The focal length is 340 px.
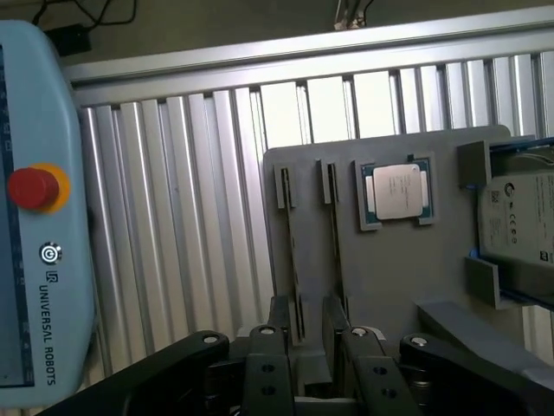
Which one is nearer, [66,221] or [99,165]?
[66,221]

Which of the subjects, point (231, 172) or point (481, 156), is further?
point (231, 172)

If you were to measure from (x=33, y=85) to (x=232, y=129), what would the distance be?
5.96 inches

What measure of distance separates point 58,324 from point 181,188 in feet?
0.466

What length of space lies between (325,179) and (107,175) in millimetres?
190

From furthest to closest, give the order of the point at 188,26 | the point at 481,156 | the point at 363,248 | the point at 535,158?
the point at 188,26 > the point at 363,248 > the point at 481,156 > the point at 535,158

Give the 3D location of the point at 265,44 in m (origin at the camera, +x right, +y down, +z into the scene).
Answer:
(-0.009, -0.142, 0.288)

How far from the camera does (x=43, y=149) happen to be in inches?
9.95

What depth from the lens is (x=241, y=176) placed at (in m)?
0.297

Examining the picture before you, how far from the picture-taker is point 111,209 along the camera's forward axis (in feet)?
0.980

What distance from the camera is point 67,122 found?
0.253 metres

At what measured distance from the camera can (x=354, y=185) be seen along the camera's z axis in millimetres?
284

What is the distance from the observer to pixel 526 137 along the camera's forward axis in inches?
10.14

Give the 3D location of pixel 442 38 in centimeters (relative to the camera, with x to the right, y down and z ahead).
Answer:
(14.4, -15.0, 29.2)

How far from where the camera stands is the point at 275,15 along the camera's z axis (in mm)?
1124

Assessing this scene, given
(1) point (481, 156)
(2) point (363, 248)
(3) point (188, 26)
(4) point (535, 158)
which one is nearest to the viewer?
(4) point (535, 158)

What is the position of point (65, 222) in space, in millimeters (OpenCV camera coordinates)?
(-159, 8, 255)

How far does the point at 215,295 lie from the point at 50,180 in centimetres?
15.6

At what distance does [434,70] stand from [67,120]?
300mm

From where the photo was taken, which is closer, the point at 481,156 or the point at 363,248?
the point at 481,156

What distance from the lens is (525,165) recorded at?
0.223m

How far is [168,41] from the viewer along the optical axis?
1139 millimetres

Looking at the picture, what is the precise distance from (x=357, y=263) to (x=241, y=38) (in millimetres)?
1063
